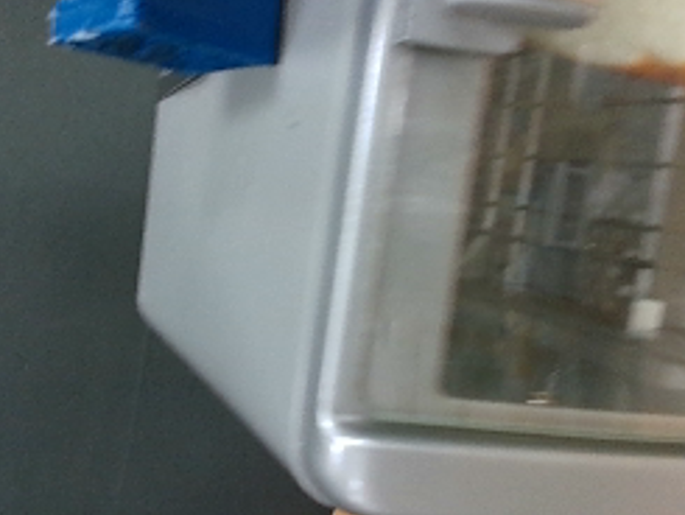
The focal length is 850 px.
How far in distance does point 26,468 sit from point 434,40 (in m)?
0.53

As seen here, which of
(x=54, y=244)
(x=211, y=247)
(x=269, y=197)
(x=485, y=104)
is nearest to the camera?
(x=485, y=104)

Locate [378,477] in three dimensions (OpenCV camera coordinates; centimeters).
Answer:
(0.7, 4.5, 17.4)

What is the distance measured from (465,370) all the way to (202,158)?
123 millimetres

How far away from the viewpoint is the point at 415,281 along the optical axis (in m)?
0.17

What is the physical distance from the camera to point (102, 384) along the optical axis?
58.5 centimetres

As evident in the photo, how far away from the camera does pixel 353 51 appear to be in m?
0.17

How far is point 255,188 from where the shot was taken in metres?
0.22

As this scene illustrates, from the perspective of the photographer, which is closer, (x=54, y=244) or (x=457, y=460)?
(x=457, y=460)

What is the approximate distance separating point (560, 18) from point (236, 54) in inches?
3.74

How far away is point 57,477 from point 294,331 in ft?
1.57

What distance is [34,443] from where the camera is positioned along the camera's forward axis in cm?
58.6

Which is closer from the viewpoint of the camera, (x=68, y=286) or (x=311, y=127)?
(x=311, y=127)

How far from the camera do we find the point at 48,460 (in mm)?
596

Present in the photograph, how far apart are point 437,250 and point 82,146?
38.6 cm

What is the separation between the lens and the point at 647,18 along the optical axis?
0.23 metres

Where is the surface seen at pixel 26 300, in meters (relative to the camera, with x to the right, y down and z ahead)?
(-0.200, 0.027, 0.540)

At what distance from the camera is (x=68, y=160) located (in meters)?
0.51

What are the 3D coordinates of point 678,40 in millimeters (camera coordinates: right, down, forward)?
(84, -54, 216)

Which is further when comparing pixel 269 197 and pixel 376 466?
pixel 269 197

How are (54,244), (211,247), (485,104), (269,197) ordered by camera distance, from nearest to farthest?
(485,104) → (269,197) → (211,247) → (54,244)

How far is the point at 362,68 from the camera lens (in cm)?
17.1
